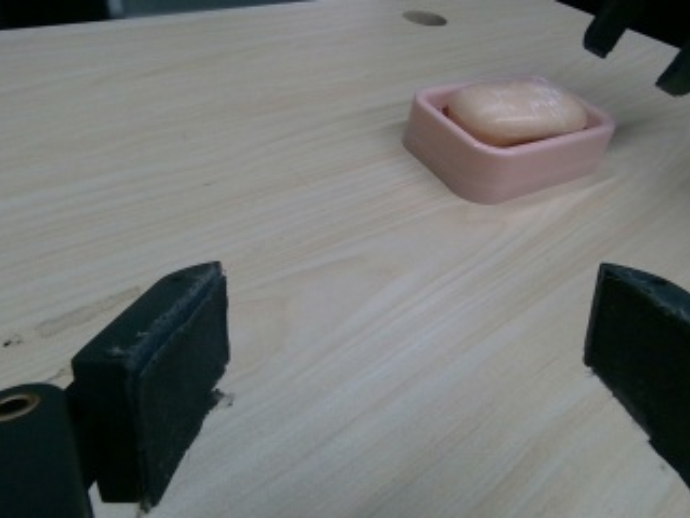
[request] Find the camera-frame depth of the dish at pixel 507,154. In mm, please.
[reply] 253 millimeters
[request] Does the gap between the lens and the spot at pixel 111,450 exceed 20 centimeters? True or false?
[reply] false
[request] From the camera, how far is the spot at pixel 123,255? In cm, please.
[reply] 21.5 centimeters
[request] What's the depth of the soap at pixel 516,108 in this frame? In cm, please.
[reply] 27.0 centimeters
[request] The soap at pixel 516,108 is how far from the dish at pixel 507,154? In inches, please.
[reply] 1.5 inches
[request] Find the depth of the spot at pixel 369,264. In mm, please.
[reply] 228 millimeters
